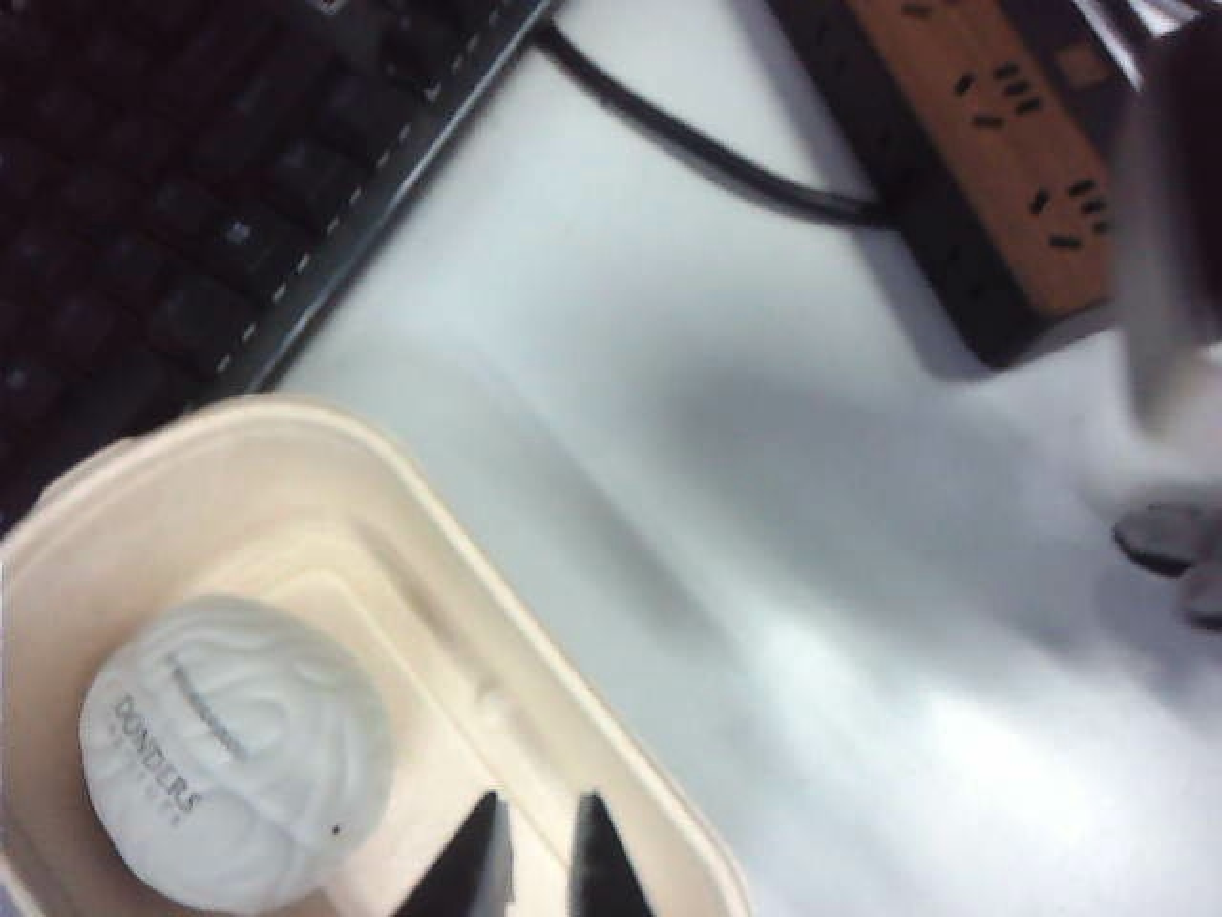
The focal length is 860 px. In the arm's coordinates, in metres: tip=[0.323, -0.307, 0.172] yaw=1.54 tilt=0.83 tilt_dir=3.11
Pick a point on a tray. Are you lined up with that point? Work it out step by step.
Tray: pixel (631, 805)
Spot straight below the gripper: (582, 775)
Offset right in the picture ≈ 0.012 m
Offset up in the picture ≈ -0.006 m
Picture right, in the arm's axes = (cos(yaw), sin(yaw)) = (cos(1.54), sin(1.54)) = (0.031, 1.000)
Picture up, in the arm's axes = (-sin(yaw), cos(yaw)) = (-1.000, 0.031)
Move = offset right * picture right + offset up * picture up = 0.012 * (0.031, 1.000) + (-0.006) * (-1.000, 0.031) = (0.006, 0.012) m
New position = tip + move = (0.323, -0.307) + (0.006, 0.012) = (0.329, -0.295) m
Length of the move = sqrt(0.006^2 + 0.012^2) = 0.013 m
Lined up (within 0.02 m)? 0.013 < 0.02, so yes
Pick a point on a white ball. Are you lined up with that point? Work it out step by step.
White ball: pixel (233, 772)
Spot straight below the gripper: (582, 775)
Offset right in the picture ≈ -0.069 m
Offset up in the picture ≈ 0.001 m
Picture right, in the arm's axes = (cos(yaw), sin(yaw)) = (cos(1.54), sin(1.54)) = (0.031, 1.000)
Picture up, in the arm's axes = (-sin(yaw), cos(yaw)) = (-1.000, 0.031)
Move = offset right * picture right + offset up * picture up = -0.069 * (0.031, 1.000) + 0.001 * (-1.000, 0.031) = (-0.003, -0.069) m
New position = tip + move = (0.323, -0.307) + (-0.003, -0.069) = (0.320, -0.376) m
Length of the move = sqrt((-0.003)^2 + (-0.069)^2) = 0.069 m
Lined up (within 0.02 m)? 0.069 >= 0.02, so no
